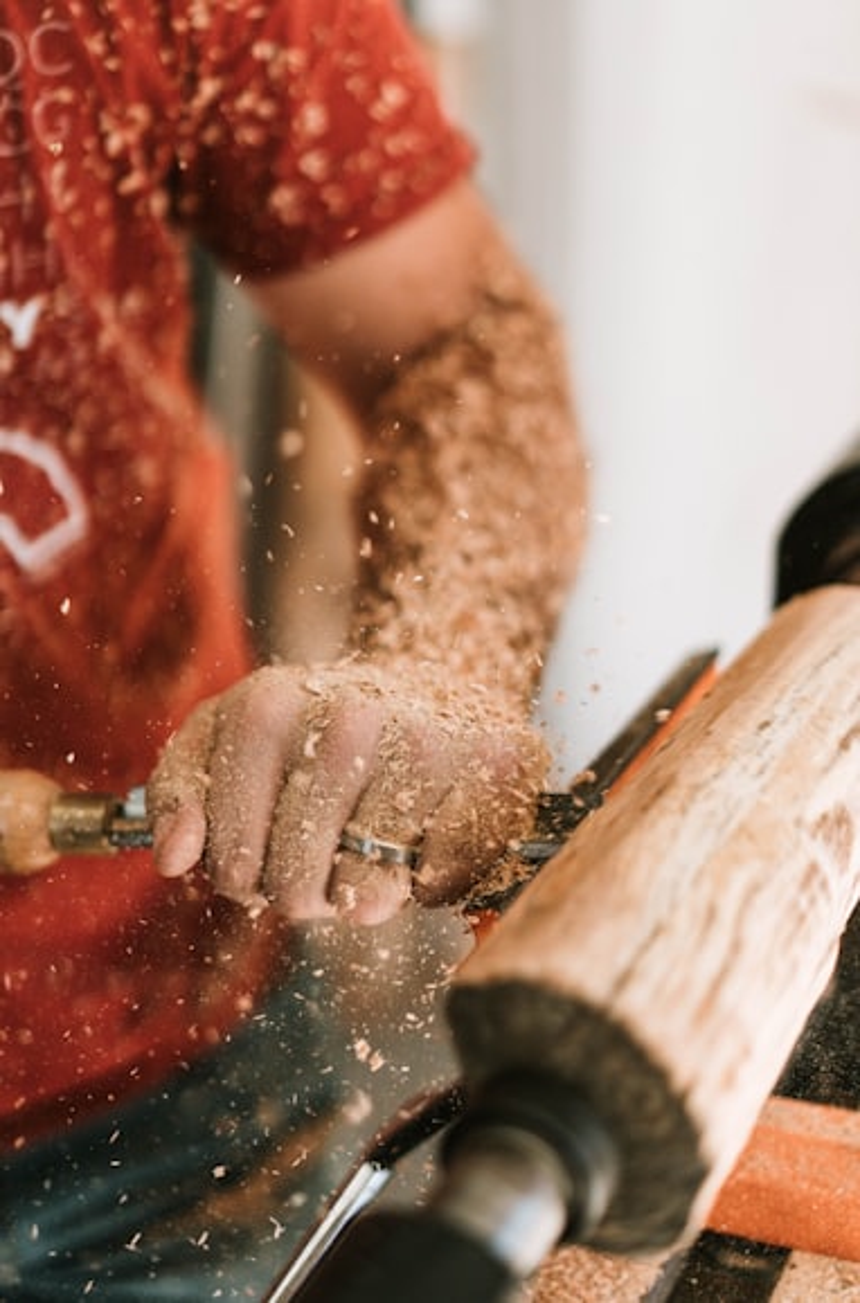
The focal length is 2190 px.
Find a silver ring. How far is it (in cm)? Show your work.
Location: (379, 849)
Edges: (341, 836), (417, 860)
Apparent size = √((417 − 341)² + (860 − 836)²) = 80 px
Real size ≈ 2.1 cm
Distance = focal length × real size ÷ apparent size = 2190 × 2.1 ÷ 80 = 57.5 cm
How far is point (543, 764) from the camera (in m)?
0.586
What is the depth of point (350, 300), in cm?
77.7
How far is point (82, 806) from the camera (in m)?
0.586
